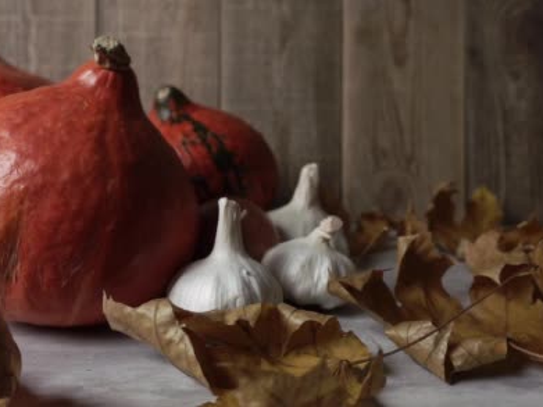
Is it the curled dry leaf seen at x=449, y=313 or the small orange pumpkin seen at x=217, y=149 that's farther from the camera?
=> The small orange pumpkin is deeper.
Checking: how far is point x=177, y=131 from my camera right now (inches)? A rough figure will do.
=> 27 in, roughly.
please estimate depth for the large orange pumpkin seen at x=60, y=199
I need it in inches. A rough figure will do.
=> It's roughly 19 in from the lens.
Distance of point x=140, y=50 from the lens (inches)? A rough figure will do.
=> Around 35 in.
